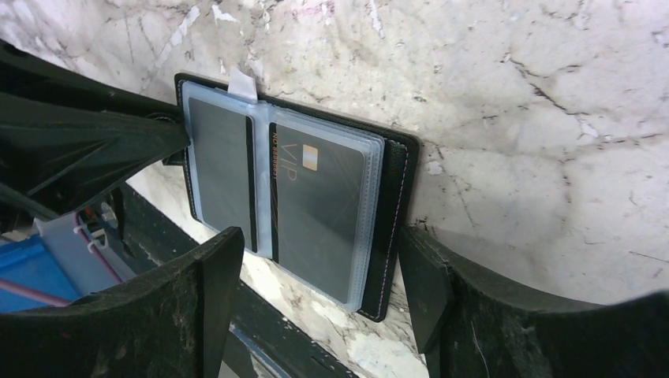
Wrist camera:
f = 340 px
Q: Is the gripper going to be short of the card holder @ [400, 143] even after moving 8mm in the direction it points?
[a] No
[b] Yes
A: b
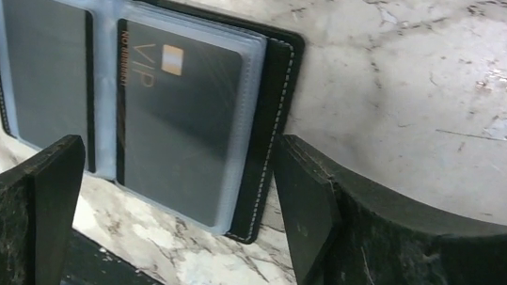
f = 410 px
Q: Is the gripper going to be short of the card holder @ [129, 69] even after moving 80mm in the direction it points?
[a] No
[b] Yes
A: a
